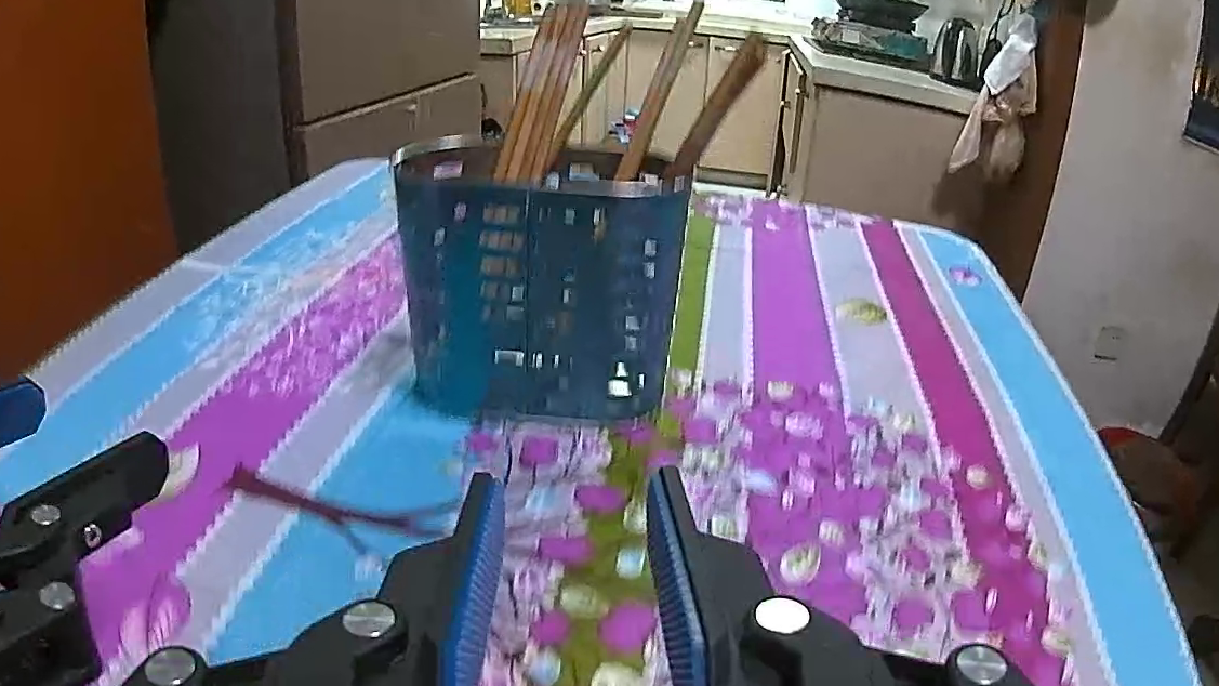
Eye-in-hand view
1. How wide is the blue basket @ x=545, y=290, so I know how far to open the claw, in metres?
Around 0.143 m.
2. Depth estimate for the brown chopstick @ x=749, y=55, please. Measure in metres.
Around 0.307 m.
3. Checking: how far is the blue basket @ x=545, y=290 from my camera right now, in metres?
Around 0.328 m.
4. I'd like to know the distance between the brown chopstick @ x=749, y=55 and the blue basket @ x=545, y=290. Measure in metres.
Around 0.158 m.
